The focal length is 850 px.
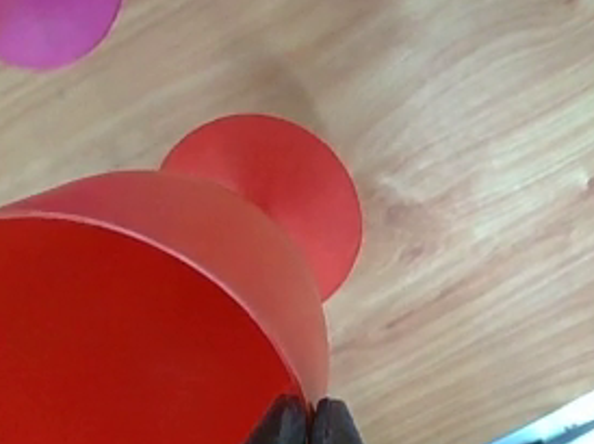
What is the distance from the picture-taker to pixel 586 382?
37.2 cm

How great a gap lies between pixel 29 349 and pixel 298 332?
0.070 meters

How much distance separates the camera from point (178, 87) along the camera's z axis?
1.179ft

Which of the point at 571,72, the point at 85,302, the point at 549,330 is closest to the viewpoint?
the point at 85,302

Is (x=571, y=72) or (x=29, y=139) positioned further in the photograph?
(x=29, y=139)

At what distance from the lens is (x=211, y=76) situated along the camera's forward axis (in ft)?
1.173

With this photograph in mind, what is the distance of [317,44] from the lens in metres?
0.351

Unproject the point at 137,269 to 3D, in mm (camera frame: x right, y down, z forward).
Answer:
(-37, 11, 199)

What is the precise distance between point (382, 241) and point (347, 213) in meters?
0.074

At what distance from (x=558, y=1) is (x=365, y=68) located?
8.1 centimetres

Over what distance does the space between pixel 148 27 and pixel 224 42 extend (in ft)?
0.102

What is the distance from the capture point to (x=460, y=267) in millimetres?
366

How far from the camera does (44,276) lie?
184 millimetres

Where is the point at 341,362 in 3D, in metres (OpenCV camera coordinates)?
(0.020, 0.064, 0.379)

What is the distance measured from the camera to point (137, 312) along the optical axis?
20.0 centimetres

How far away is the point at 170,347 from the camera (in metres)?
0.201

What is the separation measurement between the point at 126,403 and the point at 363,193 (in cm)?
18.9

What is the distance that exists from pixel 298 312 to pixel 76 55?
0.788 feet

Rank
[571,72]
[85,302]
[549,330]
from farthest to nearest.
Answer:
[549,330] → [571,72] → [85,302]

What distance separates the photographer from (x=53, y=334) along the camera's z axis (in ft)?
0.617

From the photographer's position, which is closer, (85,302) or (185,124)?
(85,302)

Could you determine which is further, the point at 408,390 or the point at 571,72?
the point at 408,390

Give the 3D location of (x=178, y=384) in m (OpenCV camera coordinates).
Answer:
(-0.028, 0.039, 0.199)
